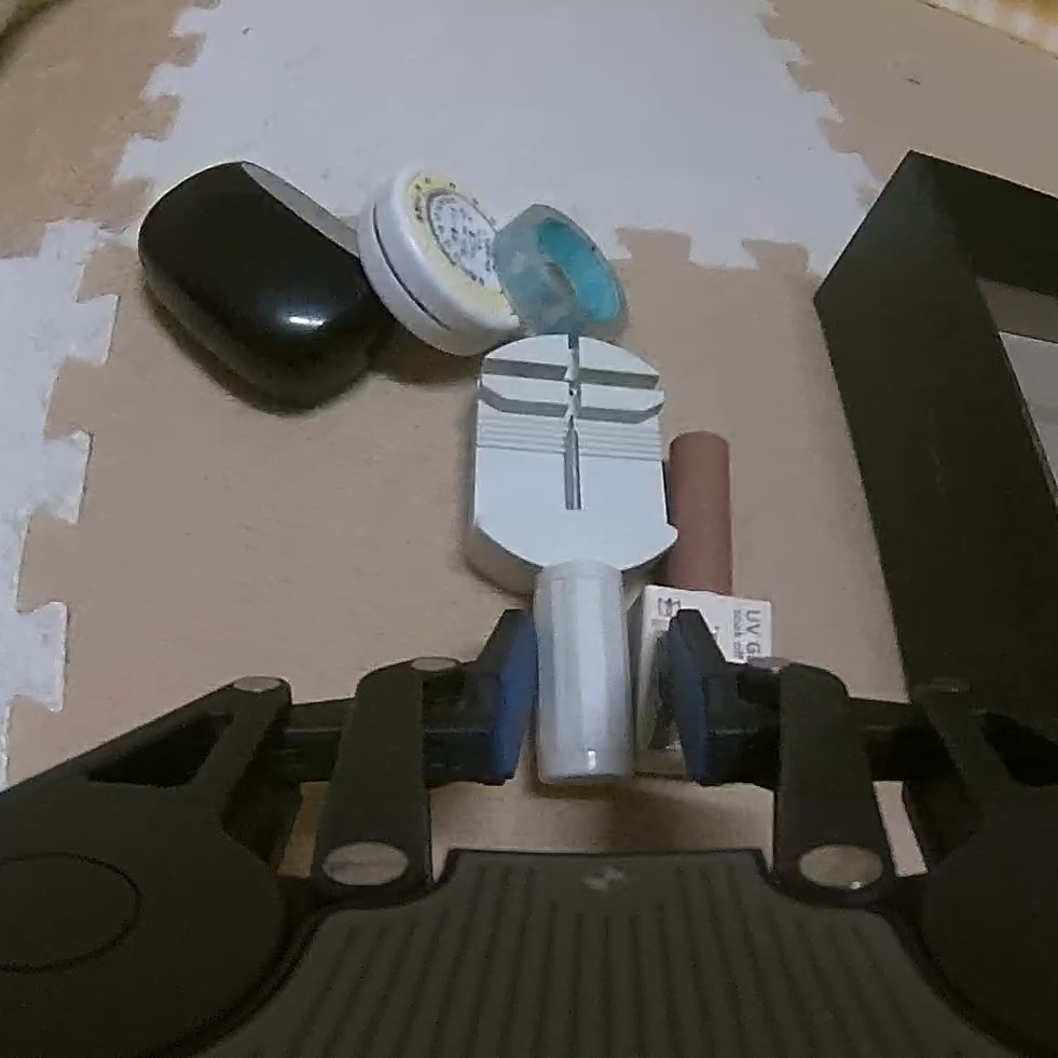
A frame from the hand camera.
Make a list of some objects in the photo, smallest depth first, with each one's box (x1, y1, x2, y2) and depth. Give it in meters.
white cylindrical tube: [534, 562, 632, 783]; 0.149 m
small white box: [630, 585, 773, 775]; 0.174 m
black computer mouse: [138, 162, 394, 409]; 0.185 m
brown cylinder: [663, 431, 732, 594]; 0.205 m
teal tape roll: [493, 205, 627, 340]; 0.211 m

